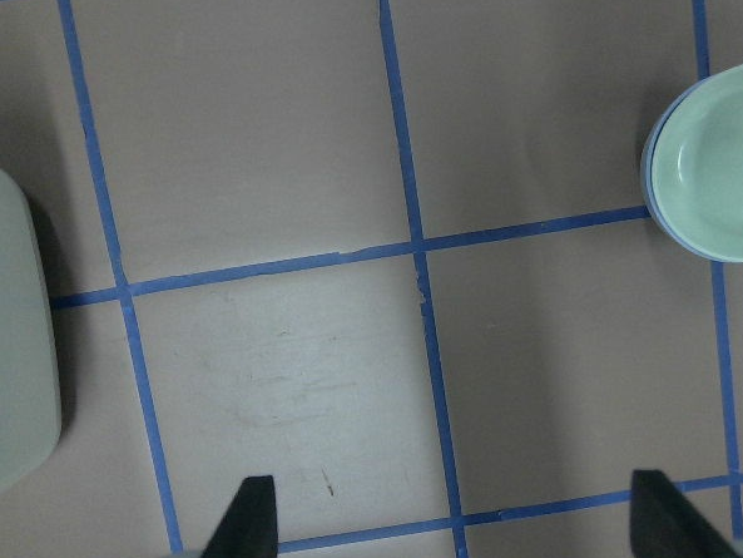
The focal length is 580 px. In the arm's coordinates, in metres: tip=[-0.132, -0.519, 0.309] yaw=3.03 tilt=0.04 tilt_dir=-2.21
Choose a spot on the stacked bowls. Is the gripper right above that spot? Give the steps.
Stacked bowls: at (733, 162)
Where the gripper would land: (414, 317)
Offset right in the picture ~ 0.246 m
Offset up in the picture ~ 0.117 m
Picture right, in the arm's axes = (cos(yaw), sin(yaw)) = (cos(3.03), sin(3.03)) = (-0.994, 0.111)
Picture up, in the arm's axes = (-sin(yaw), cos(yaw)) = (-0.111, -0.994)
Move = offset right * picture right + offset up * picture up = 0.246 * (-0.994, 0.111) + 0.117 * (-0.111, -0.994) = (-0.258, -0.089) m
Goal = tip + move = (-0.132, -0.519) + (-0.258, -0.089) = (-0.390, -0.608) m
Distance to move = sqrt((-0.258)**2 + (-0.089)**2) = 0.273 m
Lined up (within 0.02 m)? 0.273 >= 0.02, so no
